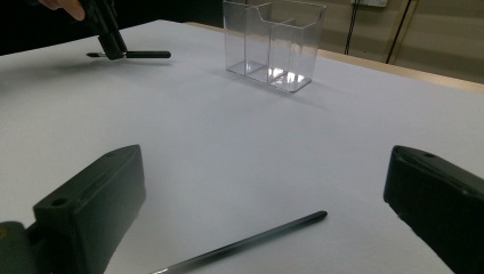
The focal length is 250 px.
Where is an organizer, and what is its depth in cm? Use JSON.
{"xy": [274, 27], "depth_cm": 30.2}
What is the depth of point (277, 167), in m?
0.23
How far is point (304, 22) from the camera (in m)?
0.33
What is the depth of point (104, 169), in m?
0.07
